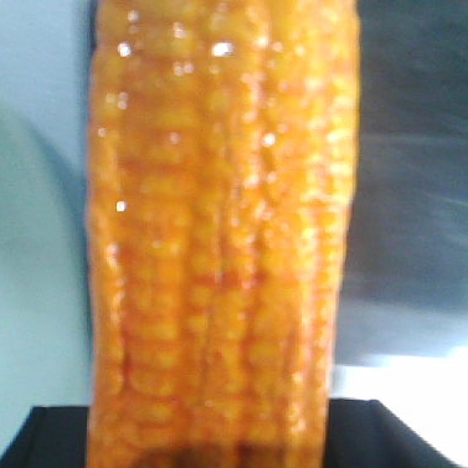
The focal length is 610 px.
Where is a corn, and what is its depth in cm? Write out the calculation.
Position in the image: (224, 139)
Endpoints: (93, 297), (337, 298)
Size in the image = √((337 - 93)² + (298 - 297)²) = 244 px
True size ≈ 3.7 cm
Depth = focal length · true size / size in the image = 610 · 3.7 / 244 = 9.2 cm
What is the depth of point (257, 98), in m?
0.086
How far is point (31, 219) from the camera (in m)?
0.182
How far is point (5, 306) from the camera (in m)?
0.192
